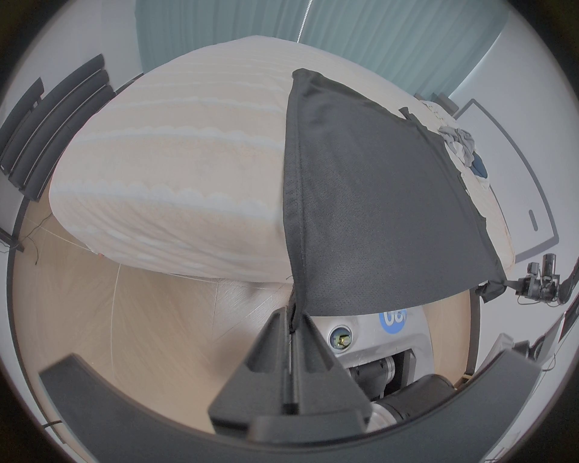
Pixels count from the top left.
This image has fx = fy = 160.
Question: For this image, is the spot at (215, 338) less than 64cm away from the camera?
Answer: yes

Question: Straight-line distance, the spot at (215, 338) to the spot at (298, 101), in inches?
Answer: Around 25.1in, point to point.

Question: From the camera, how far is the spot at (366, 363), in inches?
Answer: I'd estimate 10.2in.

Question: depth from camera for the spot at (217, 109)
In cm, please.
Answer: About 15.8cm from the camera.

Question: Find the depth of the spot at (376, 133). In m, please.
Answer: Roughly 0.210m from the viewpoint.

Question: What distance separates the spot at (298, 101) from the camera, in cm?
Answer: Around 19.4cm.

